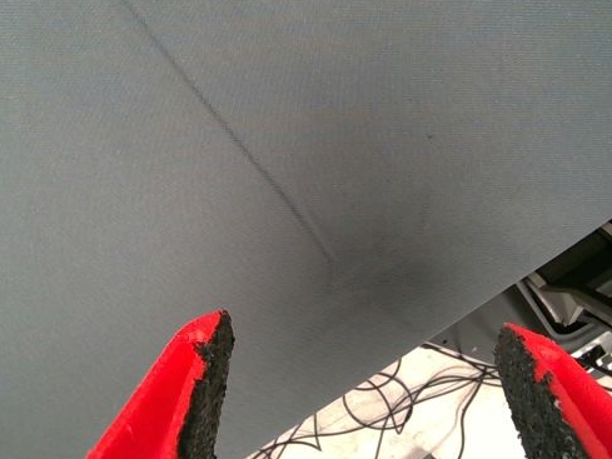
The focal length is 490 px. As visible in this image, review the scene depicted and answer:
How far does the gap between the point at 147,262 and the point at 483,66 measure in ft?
0.569

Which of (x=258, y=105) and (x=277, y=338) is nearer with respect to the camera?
(x=258, y=105)

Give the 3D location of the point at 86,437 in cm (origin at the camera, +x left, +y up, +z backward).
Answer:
(11.4, -10.8, -25.6)

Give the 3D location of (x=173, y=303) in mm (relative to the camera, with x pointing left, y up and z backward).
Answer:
(63, -35, -234)

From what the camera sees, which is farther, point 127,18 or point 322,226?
point 322,226

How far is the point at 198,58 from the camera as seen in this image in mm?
199

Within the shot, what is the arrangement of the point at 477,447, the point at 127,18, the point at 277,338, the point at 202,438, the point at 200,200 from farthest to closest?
the point at 477,447 → the point at 277,338 → the point at 200,200 → the point at 127,18 → the point at 202,438

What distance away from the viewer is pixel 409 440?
1.282 metres

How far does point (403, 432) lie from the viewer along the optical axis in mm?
1273

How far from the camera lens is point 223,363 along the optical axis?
91 millimetres

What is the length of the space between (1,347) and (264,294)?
13.0 cm

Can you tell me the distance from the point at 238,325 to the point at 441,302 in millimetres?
100

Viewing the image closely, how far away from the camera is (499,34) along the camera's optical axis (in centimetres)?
20.1

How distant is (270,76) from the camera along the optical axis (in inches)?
7.99

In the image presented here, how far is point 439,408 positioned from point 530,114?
1186 millimetres

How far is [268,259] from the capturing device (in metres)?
0.229

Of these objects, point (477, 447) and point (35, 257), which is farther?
point (477, 447)

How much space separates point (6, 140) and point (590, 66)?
0.254 m

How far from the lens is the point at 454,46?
20.2 centimetres

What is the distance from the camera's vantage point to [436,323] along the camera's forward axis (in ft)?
0.795

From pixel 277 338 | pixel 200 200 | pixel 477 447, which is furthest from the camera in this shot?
pixel 477 447

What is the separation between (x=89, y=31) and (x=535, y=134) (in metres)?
0.195

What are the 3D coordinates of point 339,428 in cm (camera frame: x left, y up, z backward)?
(-8.8, -51.5, -126.5)
